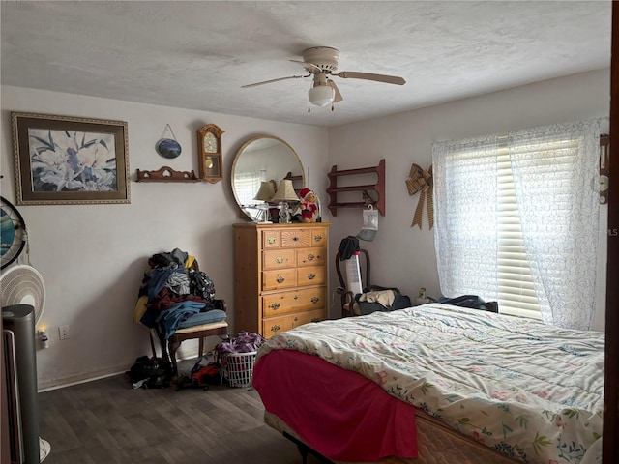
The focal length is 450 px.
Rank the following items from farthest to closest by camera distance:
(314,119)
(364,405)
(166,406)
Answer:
(314,119) → (166,406) → (364,405)

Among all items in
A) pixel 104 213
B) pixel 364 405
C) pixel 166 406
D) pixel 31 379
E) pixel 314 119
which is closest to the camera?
pixel 364 405

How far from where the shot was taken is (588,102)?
10.5 feet

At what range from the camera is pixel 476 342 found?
2.51 metres

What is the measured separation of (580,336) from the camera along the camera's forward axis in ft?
8.45

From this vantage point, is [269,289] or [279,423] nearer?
[279,423]

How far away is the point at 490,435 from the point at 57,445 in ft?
8.43

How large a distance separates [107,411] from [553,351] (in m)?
2.96

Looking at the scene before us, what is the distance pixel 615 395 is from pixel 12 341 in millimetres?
2459

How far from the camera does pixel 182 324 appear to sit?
365 centimetres

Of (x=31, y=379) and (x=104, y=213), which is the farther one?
(x=104, y=213)

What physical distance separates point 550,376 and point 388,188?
2932mm

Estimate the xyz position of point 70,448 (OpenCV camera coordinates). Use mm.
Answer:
(-1471, 1328, 2742)

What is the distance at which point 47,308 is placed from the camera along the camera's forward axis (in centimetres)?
364

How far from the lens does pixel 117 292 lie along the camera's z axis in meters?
3.99

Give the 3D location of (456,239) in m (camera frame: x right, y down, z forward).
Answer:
(1.32, 0.07, 4.02)

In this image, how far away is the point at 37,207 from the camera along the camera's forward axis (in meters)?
3.57

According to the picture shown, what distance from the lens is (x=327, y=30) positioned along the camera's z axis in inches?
94.2

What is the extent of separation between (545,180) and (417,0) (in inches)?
78.0

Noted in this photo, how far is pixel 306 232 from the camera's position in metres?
4.62

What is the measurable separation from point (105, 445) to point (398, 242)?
3112mm

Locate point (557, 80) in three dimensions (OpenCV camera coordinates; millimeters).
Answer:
(1867, -1139, 3359)

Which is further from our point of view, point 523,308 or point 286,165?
point 286,165
